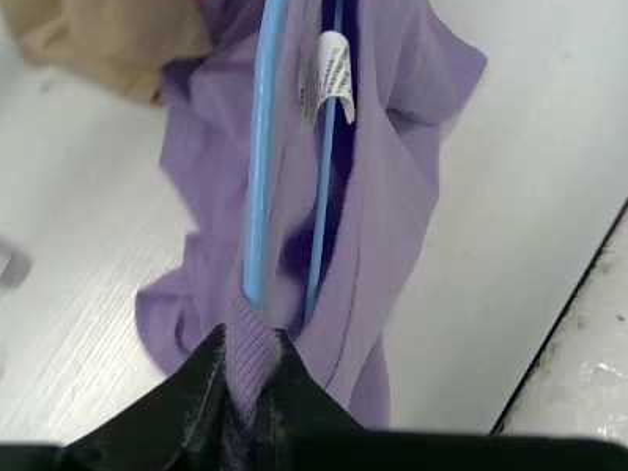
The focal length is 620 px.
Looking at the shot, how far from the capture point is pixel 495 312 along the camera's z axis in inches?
18.11

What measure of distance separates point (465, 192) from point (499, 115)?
0.070 meters

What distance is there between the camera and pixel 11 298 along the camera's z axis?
463 millimetres

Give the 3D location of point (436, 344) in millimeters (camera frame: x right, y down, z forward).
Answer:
(89, 80, 454)

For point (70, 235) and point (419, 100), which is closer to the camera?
point (419, 100)

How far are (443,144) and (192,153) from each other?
0.196 meters

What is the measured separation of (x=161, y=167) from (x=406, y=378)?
0.250 m

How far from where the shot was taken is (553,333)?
458mm

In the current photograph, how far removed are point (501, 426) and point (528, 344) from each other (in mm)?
62

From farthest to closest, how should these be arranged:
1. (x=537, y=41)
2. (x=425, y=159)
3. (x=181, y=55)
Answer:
(x=537, y=41) → (x=425, y=159) → (x=181, y=55)

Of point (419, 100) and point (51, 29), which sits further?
point (51, 29)

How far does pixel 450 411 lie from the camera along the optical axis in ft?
1.449

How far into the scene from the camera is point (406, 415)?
1.448 feet

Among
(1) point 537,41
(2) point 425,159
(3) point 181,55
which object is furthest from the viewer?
(1) point 537,41

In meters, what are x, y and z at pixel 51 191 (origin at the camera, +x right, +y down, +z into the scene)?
(-0.213, -0.036, 0.485)

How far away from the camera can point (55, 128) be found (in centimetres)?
50.0

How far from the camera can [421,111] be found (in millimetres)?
456

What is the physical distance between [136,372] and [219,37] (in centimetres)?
27.0

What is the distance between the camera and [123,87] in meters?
0.495

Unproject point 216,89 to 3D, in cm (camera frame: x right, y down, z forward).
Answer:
(-7.4, -11.0, 46.5)

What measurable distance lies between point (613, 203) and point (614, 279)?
0.058m

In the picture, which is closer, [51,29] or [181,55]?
[181,55]

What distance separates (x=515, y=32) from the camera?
0.517m
